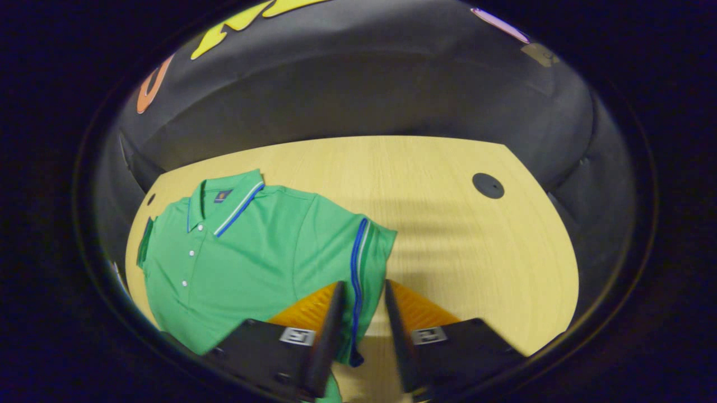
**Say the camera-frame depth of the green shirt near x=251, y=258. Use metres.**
Maybe 0.153 m.

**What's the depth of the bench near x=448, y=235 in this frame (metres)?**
Maybe 0.164 m.

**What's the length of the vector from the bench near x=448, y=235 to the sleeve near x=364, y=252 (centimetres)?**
The distance is about 8.6 cm.

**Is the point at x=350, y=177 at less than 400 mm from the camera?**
yes

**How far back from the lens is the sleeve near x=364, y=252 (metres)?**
I'd estimate 0.158 m.

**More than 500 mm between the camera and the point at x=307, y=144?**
no

